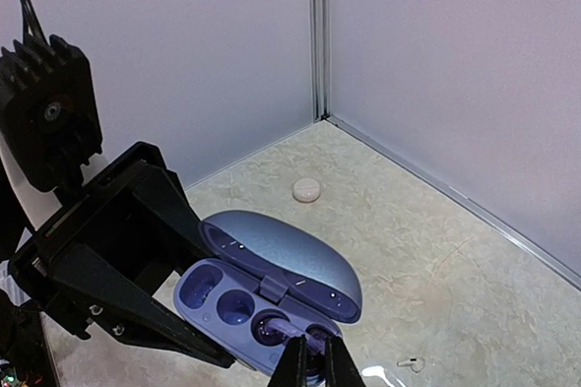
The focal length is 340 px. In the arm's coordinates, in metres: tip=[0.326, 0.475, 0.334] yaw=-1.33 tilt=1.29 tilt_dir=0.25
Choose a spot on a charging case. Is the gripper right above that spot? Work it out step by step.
Charging case: at (316, 277)
Going straight down, the gripper lands at: (314, 353)
Error right in the image ≈ 0.002 m
Error up in the image ≈ 0.017 m
Image right, in the arm's axes = (cos(yaw), sin(yaw)) = (cos(-1.33), sin(-1.33)) = (0.238, -0.971)
Image up, in the arm's axes = (-sin(yaw), cos(yaw)) = (0.971, 0.238)
Move = error right × image right + error up × image up = 0.002 × (0.238, -0.971) + 0.017 × (0.971, 0.238) = (0.017, 0.002) m
Target = tip + move = (0.326, 0.475) + (0.017, 0.002) = (0.343, 0.477) m
Length of the move = √(0.017² + 0.002²) = 0.017 m
Lined up (within 0.02 m)? 0.017 < 0.02, so yes
